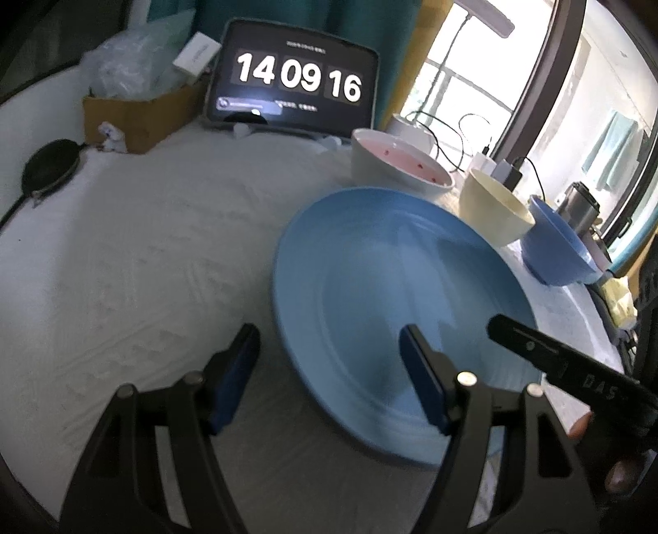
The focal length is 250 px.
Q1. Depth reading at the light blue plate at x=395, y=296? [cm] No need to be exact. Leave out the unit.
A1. 16

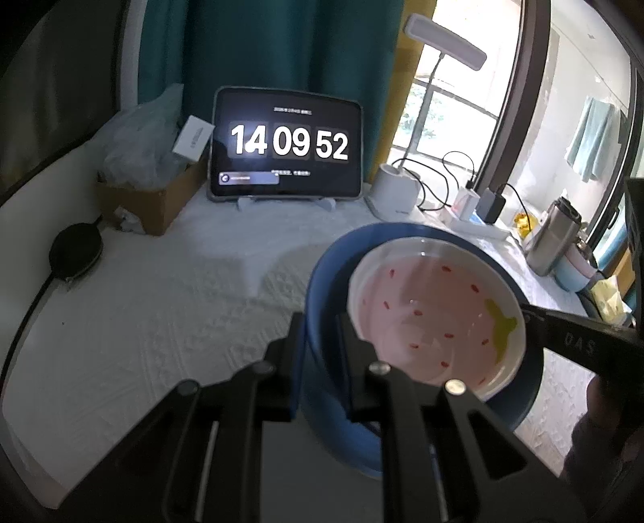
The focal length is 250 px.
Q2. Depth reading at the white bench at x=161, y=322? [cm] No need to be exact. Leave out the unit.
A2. 19

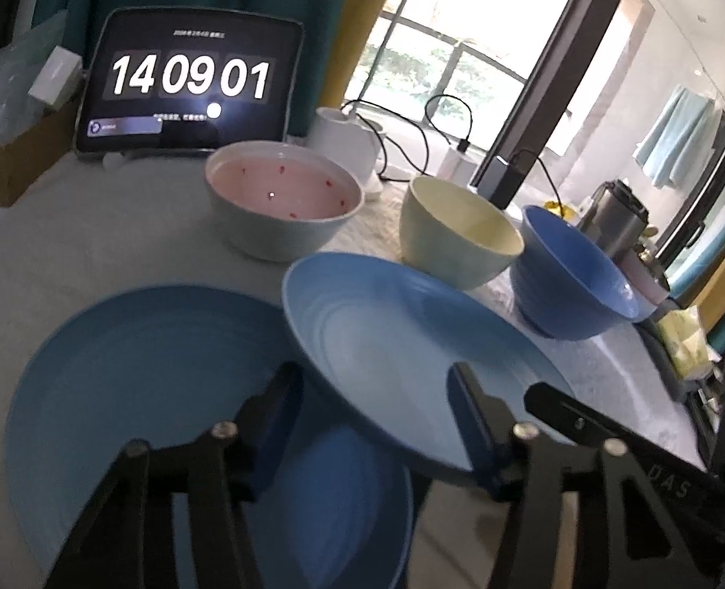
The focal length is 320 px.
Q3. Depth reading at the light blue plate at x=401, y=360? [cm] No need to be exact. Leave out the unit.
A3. 18

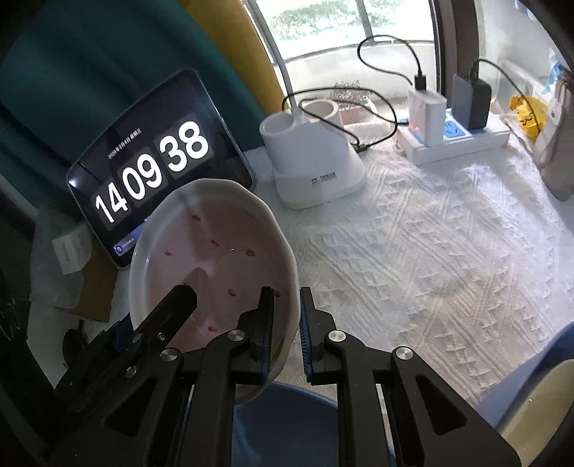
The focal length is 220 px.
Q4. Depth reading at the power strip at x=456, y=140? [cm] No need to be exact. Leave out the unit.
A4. 18

